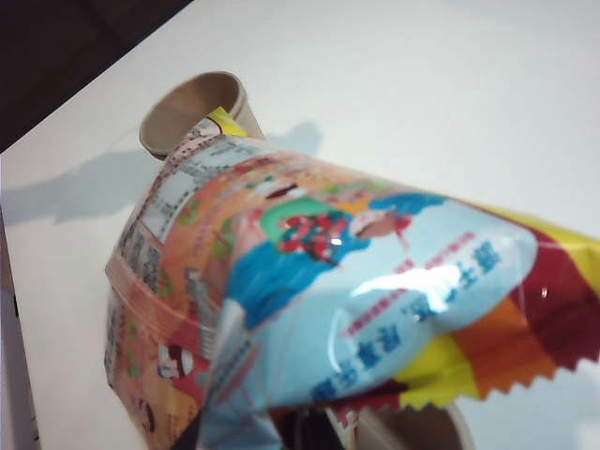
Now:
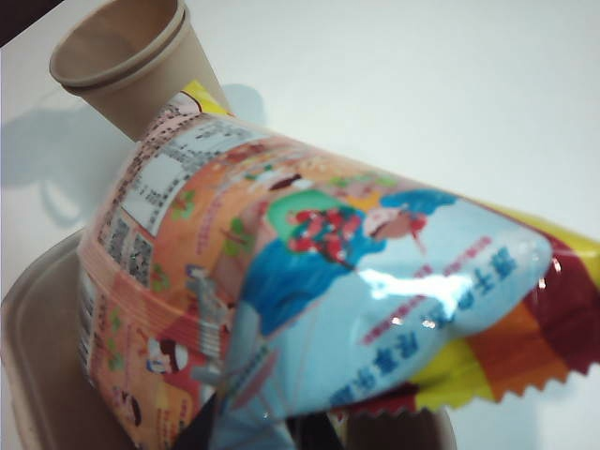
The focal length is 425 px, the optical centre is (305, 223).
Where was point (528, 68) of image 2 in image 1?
[526, 132]
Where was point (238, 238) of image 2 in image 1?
moved
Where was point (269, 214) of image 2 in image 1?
moved
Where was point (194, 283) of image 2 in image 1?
moved
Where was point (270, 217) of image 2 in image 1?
moved
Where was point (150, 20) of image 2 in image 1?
[215, 96]
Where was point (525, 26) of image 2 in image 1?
[526, 94]
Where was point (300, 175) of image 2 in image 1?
moved
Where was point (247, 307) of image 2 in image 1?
moved
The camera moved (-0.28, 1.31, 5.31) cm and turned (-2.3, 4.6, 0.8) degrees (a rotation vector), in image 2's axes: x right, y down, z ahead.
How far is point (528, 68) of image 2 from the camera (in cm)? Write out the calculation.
Same point in image 1: (526, 132)
Lens distortion: small
With the camera's turn undone = (526, 132) rotated by (2.3, -4.6, -0.8) degrees = (485, 115)
Disparity in y = 115 − 68 = 47 px
Pixels from centre = 115 − 223 = -108 px
Depth = (focal length × move down − pixels from centre × move ahead) ÷ disparity = (425 × 1.31 − (-108) × 5.31) ÷ 47 = (556.75 − (-573.48)) ÷ 47 = 1130.23 ÷ 47 = 24.0 cm
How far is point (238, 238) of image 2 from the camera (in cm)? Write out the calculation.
Same point in image 1: it moved, so can't triangulate
Depth ≈ 8.0 cm
